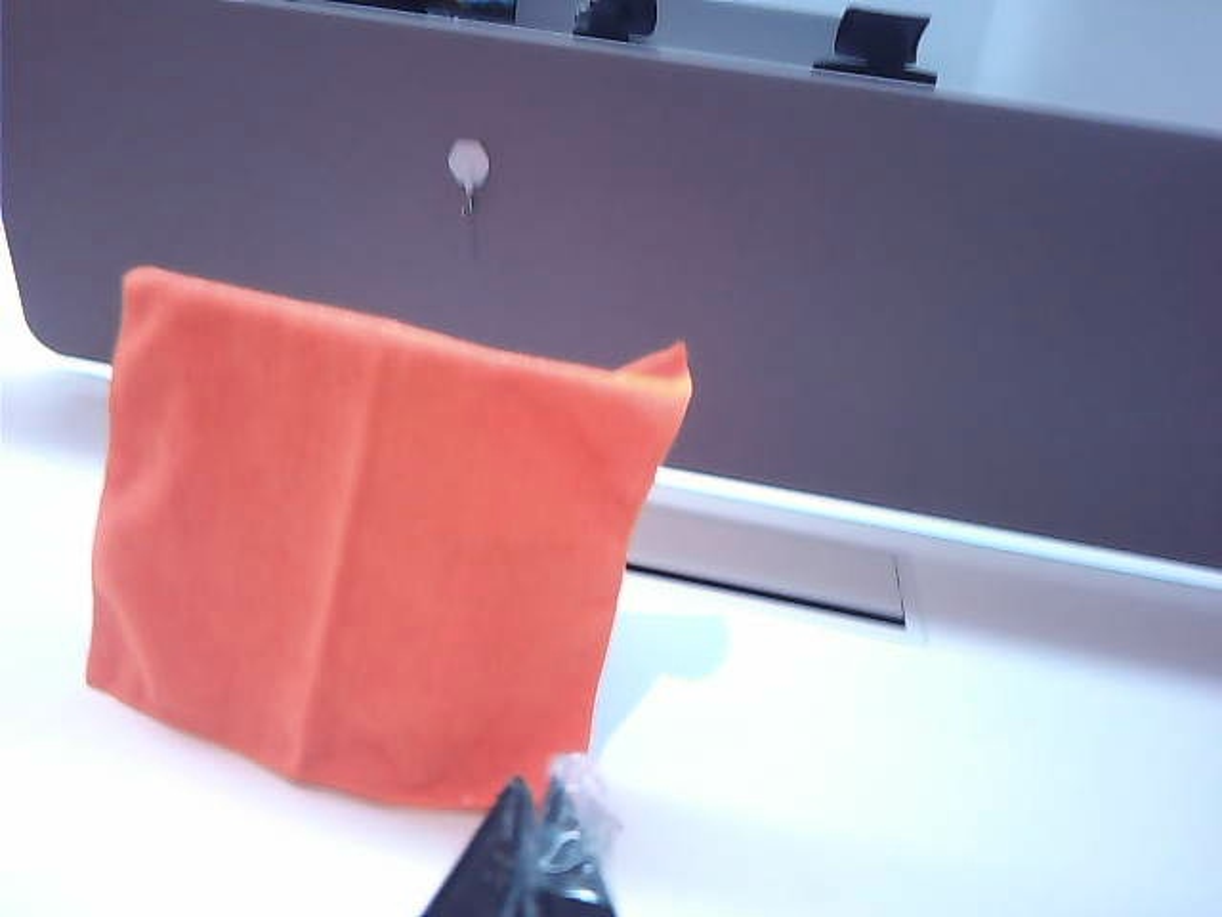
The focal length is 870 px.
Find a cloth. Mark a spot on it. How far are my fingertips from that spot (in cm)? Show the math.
Where the fingertips would meet: at (540, 794), depth: about 9.6 cm
Cloth: at (365, 545), depth: about 43.1 cm
Ahead = object depth - fingertip depth = 43.1 - 9.6 = 33.5 cm
Right of the fingertips: about -11.8 cm
Down from the fingertips: about 0.7 cm
Distance = sqrt(ahead^2 + right^2 + down^2) = sqrt(33.5^2 + (-11.8)^2 + 0.7^2) = 35.5 cm
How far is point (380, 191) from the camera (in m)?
0.671
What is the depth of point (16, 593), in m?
0.556
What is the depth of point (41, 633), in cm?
52.8
